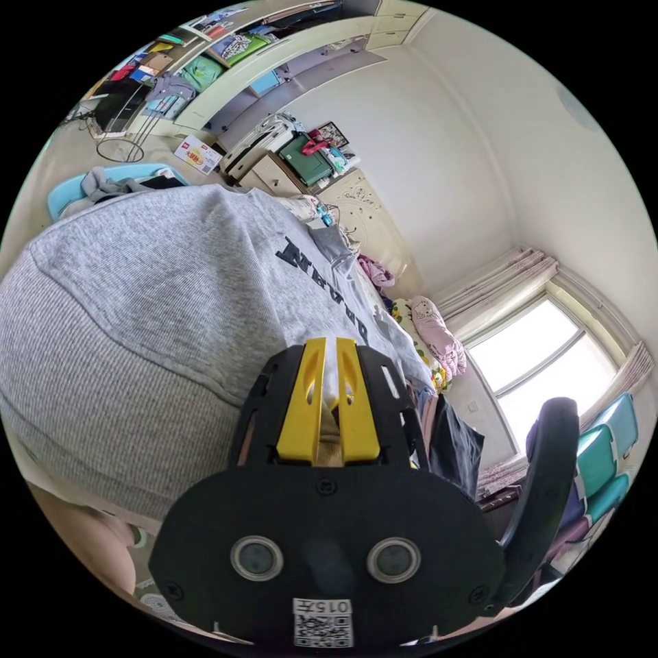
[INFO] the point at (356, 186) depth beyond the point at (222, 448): 2020mm
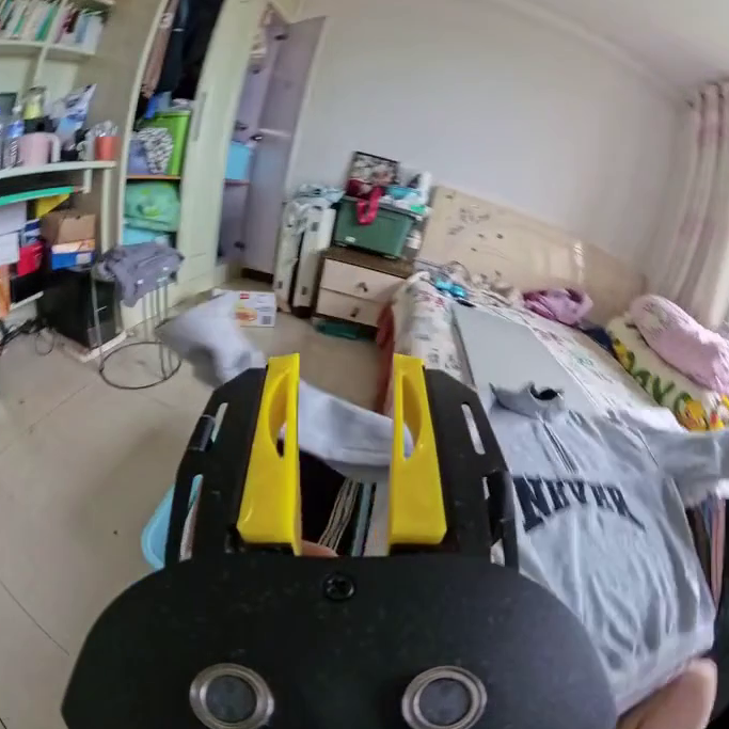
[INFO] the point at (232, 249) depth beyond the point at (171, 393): 1491mm
